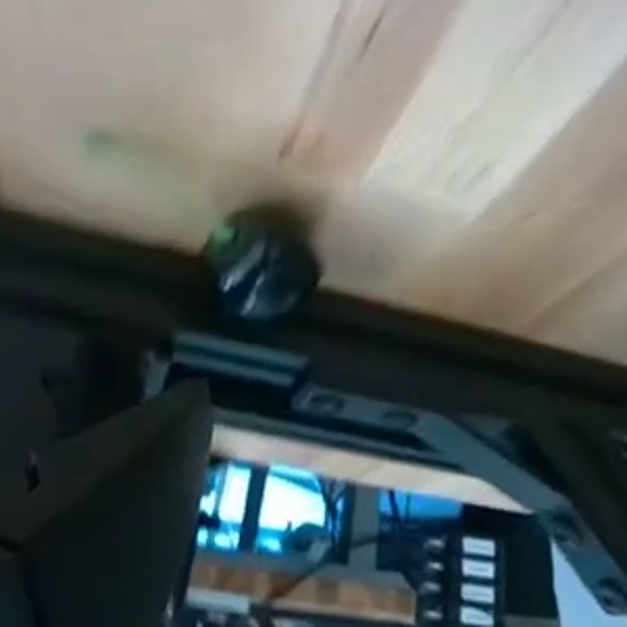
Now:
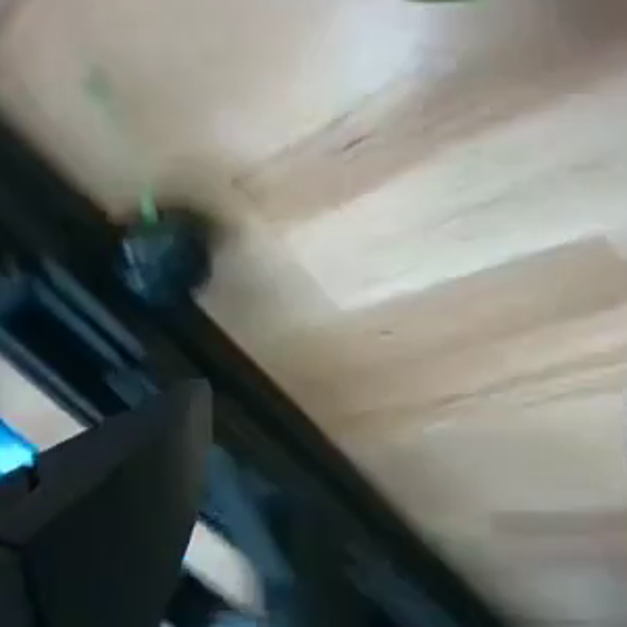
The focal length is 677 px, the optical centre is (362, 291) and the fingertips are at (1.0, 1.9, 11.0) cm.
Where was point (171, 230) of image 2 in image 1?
[259, 239]
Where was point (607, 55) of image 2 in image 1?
out of view
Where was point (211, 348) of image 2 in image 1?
[374, 323]
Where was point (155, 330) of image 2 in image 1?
[312, 336]
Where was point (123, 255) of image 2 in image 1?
[222, 287]
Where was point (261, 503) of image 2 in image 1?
[499, 437]
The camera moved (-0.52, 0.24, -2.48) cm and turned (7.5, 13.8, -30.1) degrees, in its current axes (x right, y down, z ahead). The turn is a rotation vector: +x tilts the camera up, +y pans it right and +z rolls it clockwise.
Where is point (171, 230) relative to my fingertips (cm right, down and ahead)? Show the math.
Match in image 1: (259, 239)
Lens distortion: small
With the camera's turn undone = (259, 239) rotated by (-7.5, -13.8, 30.1) degrees = (111, 233)
Parallax in x = 111 − 171 = -60 px
Pixels from centre = 111 − 362 = -251 px
Depth = (focal length × move right − pixels from centre × move ahead) / parallax = (677 × (-0.52) − (-251) × (-2.48)) / (-60) = (-352.04 − 622.48) / (-60) = -974.52 / (-60) = 16.2 cm
Right of the camera = (x − centre x) × depth / focal length = (171 − 362) × 16.2 / 677 = -4.6 cm
Down from the camera = (y − centre y) × depth / focal length = (230 − 291) × 16.2 / 677 = -1.5 cm
Offset = (right, down, depth) − fingertips = (-4.6, -1.5, 16.2) − (1.0, 1.9, 11.0) = (-5.6, -3.4, 5.2) cm
Between the fingers? no
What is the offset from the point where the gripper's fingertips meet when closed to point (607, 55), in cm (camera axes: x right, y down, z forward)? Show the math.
Match in image 1: out of view, so can't triangulate
Depth ≈ 10.3 cm
Right of the camera = (x − centre x) × depth / focal length = (607 − 362) × 10.3 / 677 = 3.7 cm
Down from the camera = (y − centre y) × depth / focal length = (55 − 291) × 10.3 / 677 = -3.6 cm
Offset = (right, down, depth) − fingertips = (3.7, -3.6, 10.3) − (1.0, 1.9, 11.0) = (2.7, -5.5, -0.7) cm
Between the fingers? no
